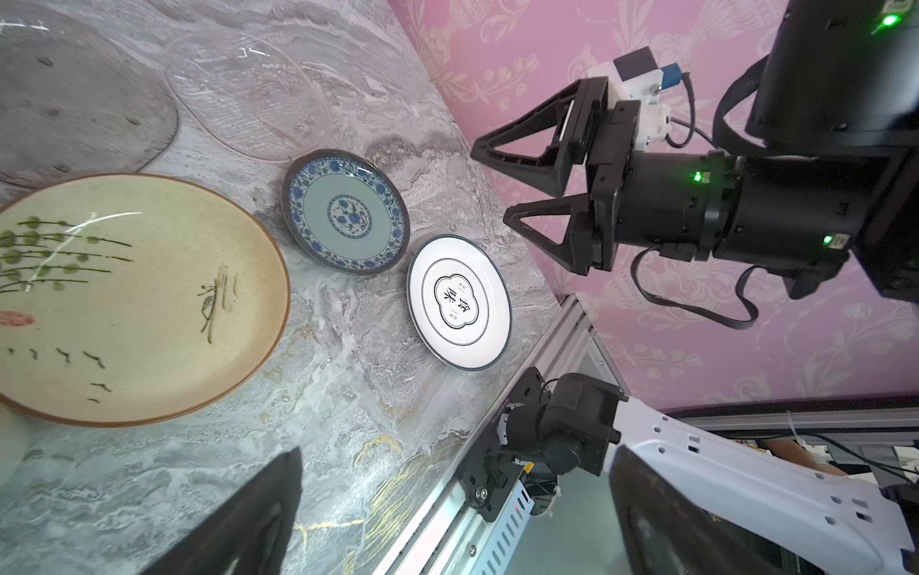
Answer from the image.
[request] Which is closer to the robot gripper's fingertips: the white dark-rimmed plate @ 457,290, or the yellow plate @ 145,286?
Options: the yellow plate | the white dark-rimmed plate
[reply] the yellow plate
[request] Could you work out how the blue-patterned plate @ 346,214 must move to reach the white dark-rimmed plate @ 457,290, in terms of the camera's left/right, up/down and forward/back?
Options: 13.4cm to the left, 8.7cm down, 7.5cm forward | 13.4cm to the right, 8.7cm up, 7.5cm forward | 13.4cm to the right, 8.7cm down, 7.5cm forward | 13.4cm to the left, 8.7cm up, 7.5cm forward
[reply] 13.4cm to the right, 8.7cm down, 7.5cm forward
